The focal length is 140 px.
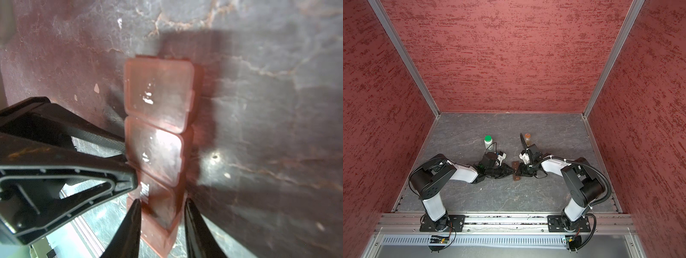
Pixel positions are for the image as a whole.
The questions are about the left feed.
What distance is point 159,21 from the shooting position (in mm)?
80

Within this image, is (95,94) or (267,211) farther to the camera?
(95,94)

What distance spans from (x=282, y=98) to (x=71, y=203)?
128 mm

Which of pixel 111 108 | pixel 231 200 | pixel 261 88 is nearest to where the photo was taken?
pixel 261 88

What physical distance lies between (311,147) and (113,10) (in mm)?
131

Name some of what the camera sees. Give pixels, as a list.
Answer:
- pill organizer (158, 98)

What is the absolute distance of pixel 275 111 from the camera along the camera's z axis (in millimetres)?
63

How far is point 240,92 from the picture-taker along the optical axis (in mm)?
68

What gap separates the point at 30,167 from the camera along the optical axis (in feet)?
0.217

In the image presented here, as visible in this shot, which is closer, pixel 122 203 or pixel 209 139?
pixel 209 139

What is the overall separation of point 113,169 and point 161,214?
3.9 cm

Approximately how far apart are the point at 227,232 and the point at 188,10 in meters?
0.117

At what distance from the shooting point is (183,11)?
0.236 feet

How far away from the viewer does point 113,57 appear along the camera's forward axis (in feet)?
0.353

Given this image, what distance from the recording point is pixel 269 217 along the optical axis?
7.6 centimetres

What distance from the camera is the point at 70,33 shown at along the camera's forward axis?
13.2cm

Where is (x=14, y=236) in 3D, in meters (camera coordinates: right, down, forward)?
(-0.089, 0.057, 0.077)

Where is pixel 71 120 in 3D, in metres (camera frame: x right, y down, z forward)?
(-0.074, -0.006, 0.101)
